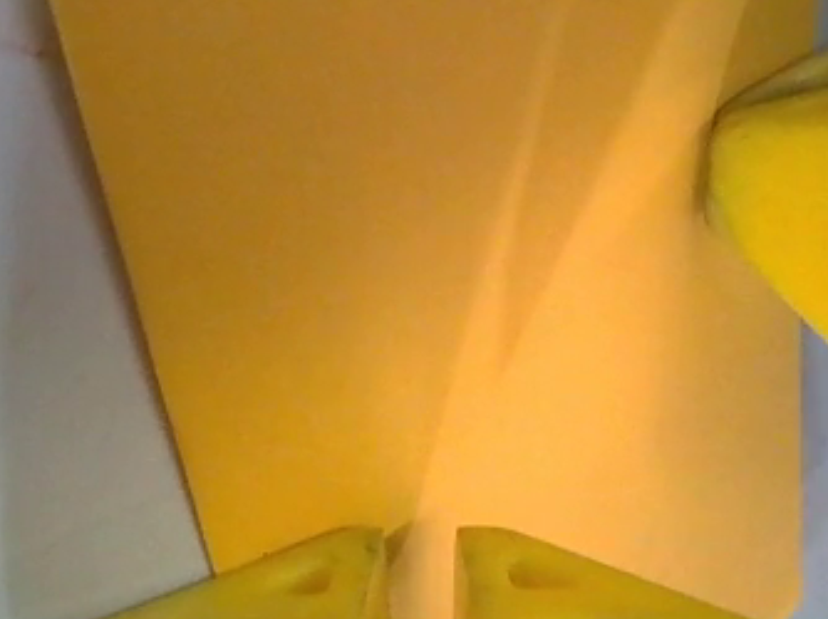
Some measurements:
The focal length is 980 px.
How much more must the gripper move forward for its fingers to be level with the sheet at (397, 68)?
0.6 centimeters.

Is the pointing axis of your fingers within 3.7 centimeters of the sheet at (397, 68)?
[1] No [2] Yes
1

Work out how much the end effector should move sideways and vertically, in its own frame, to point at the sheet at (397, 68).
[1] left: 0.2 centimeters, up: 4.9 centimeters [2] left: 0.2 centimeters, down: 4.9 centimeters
1

